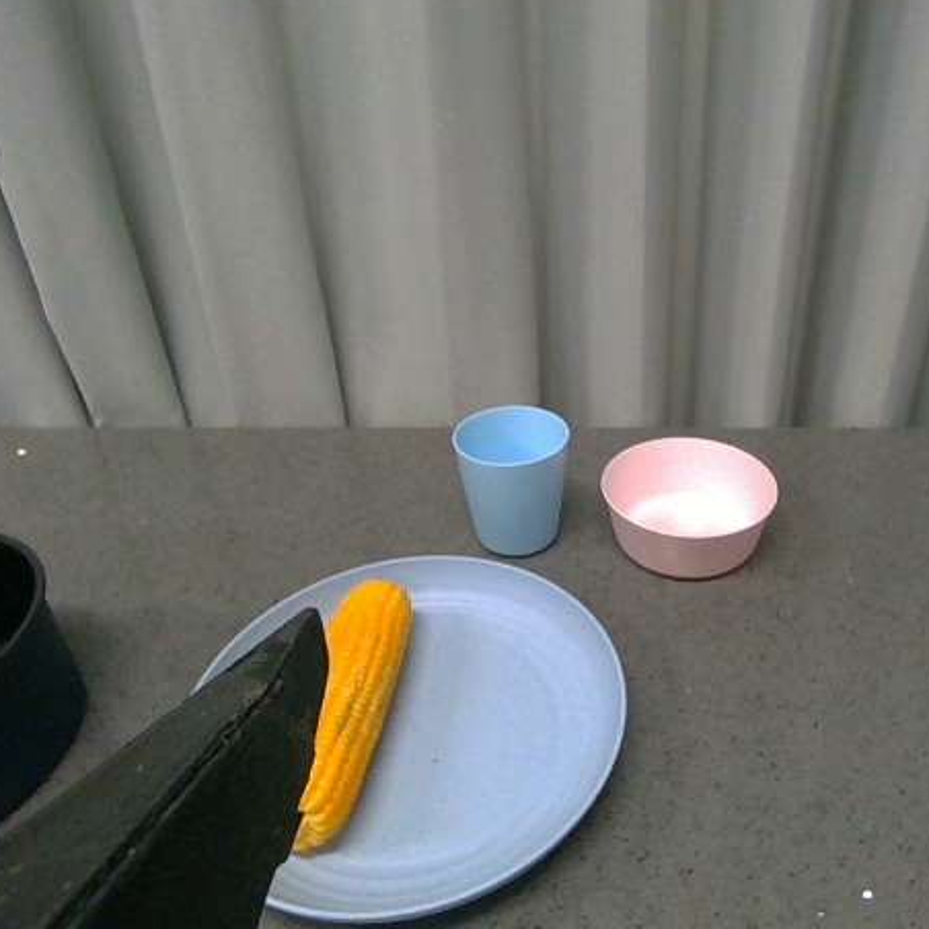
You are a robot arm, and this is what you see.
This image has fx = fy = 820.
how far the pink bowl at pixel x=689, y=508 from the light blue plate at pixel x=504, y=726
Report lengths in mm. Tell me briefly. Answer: roughly 232 millimetres
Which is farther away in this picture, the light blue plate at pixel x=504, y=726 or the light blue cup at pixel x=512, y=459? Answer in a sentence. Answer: The light blue cup, it's more distant.
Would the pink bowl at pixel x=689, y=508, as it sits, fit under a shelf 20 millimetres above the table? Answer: no
